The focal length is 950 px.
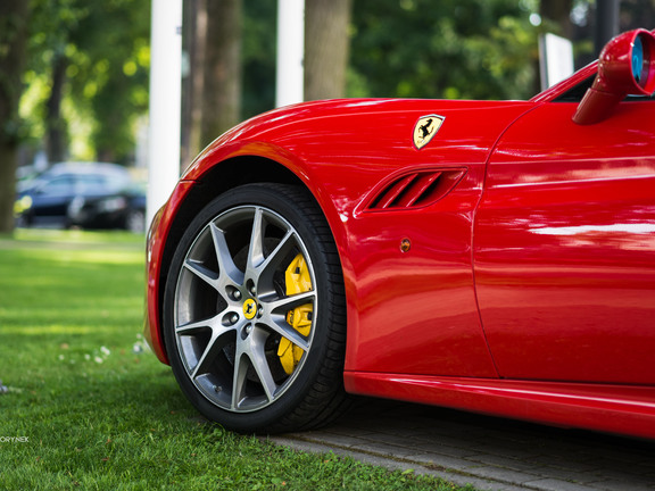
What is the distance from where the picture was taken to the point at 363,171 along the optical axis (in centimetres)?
306

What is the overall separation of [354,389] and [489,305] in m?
0.58

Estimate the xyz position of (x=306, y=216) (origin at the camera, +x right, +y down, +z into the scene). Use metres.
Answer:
(-0.07, -0.10, 3.19)

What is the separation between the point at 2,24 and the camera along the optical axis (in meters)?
16.1

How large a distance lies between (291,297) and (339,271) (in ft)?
0.62

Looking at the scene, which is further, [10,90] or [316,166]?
[10,90]

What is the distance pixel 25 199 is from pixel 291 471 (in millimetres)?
23556

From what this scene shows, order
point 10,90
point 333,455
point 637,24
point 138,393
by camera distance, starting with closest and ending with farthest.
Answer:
point 333,455
point 138,393
point 637,24
point 10,90

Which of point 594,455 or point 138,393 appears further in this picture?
point 138,393

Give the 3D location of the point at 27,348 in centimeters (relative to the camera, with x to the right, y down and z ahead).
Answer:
(-177, 61, 563)

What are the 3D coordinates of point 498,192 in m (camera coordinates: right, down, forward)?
(0.49, -0.15, 2.72)

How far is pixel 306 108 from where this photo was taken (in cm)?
343

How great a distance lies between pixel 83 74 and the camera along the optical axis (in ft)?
109

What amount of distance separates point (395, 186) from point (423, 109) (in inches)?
11.9

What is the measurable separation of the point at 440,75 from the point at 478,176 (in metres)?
27.8

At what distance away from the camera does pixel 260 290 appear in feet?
10.7

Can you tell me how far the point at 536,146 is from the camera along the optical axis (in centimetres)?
272

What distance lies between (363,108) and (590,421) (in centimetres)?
132

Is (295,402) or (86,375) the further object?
(86,375)

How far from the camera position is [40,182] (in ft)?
82.6

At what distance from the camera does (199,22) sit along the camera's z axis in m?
21.2

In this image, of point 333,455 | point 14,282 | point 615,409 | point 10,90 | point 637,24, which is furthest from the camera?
point 10,90

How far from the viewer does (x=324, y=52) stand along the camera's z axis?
492 inches
